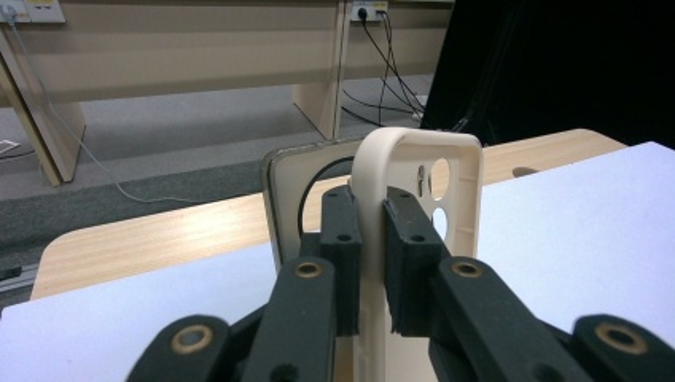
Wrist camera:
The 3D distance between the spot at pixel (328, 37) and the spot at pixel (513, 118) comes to 0.8 meters.
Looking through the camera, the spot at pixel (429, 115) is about 1.6 meters away.
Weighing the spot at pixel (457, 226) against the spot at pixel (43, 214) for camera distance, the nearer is the spot at pixel (457, 226).
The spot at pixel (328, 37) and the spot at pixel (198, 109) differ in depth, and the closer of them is the spot at pixel (328, 37).
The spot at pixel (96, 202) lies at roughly 1.3 meters from the camera.
